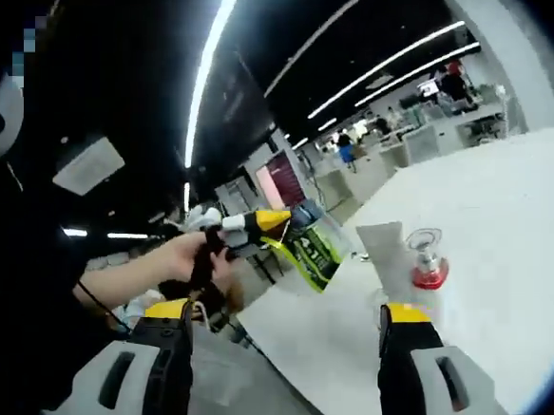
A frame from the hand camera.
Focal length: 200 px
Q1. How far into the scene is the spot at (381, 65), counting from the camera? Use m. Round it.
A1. 3.5 meters

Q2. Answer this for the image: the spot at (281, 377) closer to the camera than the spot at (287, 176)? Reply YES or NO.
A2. YES

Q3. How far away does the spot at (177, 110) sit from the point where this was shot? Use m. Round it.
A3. 2.5 meters

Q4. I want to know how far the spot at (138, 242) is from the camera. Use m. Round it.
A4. 4.6 meters

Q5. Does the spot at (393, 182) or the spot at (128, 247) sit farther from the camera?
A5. The spot at (128, 247)

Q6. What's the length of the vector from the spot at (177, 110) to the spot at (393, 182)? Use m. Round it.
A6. 3.0 meters

